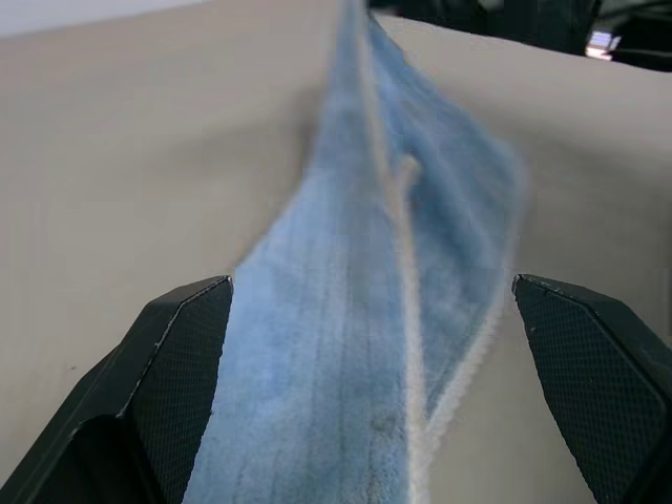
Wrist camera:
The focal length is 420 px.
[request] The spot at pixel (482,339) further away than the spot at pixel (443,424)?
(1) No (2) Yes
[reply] 2
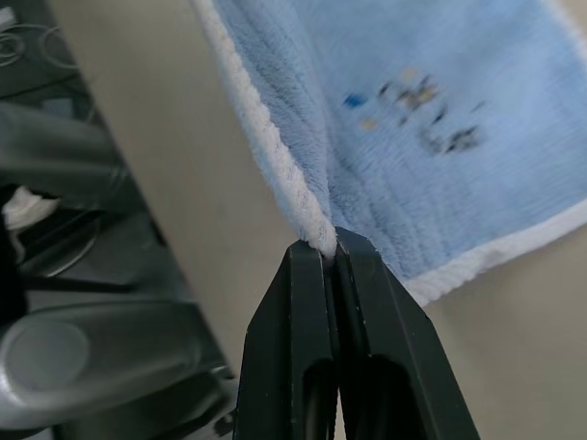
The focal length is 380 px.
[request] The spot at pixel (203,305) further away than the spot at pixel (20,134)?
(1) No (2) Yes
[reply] 1
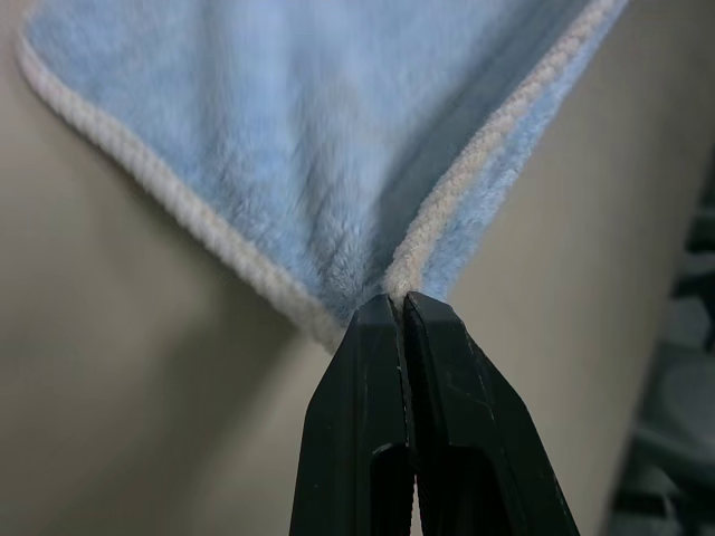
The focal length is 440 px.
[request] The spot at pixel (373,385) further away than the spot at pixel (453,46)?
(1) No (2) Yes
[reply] 1
